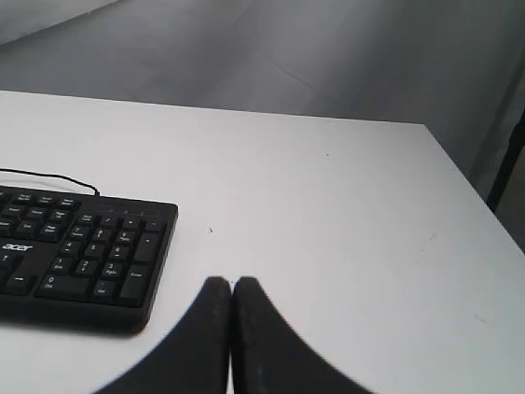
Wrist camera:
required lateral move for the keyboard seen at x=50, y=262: left
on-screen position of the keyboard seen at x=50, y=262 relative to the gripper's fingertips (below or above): above
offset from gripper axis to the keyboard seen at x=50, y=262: left: 133 millimetres, down: 91 millimetres
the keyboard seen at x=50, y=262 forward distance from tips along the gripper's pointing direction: 215 millimetres
